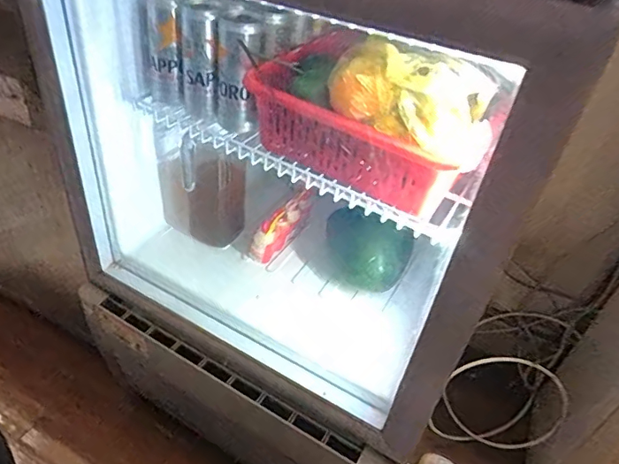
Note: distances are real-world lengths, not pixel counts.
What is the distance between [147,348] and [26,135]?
37.8 centimetres

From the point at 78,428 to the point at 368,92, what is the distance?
0.902 m

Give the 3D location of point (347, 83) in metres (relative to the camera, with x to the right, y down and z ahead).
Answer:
(0.038, -0.153, 0.517)

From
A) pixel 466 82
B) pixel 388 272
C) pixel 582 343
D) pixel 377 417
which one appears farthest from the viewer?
pixel 582 343

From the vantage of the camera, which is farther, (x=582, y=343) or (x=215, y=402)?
(x=582, y=343)

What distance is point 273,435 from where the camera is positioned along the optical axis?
2.362 feet

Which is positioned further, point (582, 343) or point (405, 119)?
point (582, 343)

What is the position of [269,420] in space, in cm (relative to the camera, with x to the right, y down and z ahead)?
(-5.7, 26.6, 70.7)

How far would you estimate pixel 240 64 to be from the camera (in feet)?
1.972

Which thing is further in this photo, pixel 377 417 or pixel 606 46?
pixel 377 417

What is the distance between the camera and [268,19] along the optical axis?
0.627m

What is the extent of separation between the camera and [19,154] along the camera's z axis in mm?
770

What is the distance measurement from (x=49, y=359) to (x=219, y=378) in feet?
1.829

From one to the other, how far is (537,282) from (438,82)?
793 mm

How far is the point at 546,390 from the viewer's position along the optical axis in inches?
43.60

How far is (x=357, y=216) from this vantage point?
75.8 centimetres

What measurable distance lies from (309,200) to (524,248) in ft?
1.863

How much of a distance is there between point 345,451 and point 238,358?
192 millimetres

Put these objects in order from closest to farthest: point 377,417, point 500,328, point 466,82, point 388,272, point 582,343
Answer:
point 466,82
point 377,417
point 388,272
point 582,343
point 500,328

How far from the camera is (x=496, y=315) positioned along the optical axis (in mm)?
1230

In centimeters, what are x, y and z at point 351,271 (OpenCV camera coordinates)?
(6.5, 6.2, 78.6)

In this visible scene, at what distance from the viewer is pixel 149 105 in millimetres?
683

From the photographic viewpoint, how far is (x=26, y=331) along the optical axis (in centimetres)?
111.0
